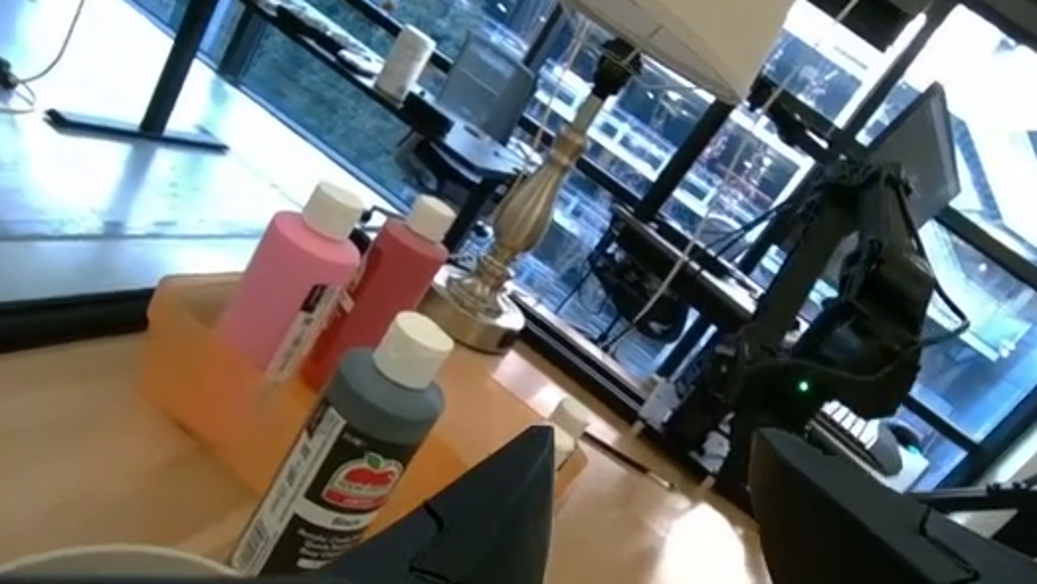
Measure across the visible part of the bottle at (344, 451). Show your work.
True span ≈ 4.6 cm
Edges: (302, 427), (397, 482)
Span in the image = √((397 − 302)² + (482 − 427)²) = 110 px
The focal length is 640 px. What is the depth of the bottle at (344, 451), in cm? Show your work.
Distance = focal length × true span / span in the image = 640 × 4.6 / 110 = 26.8 cm
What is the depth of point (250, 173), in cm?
300.8
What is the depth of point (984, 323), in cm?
332.7
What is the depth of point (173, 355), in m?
0.357
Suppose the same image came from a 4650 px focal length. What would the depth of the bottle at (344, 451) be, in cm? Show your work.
Distance = focal length × true span / span in the image = 4650 × 4.6 / 110 = 194.5 cm
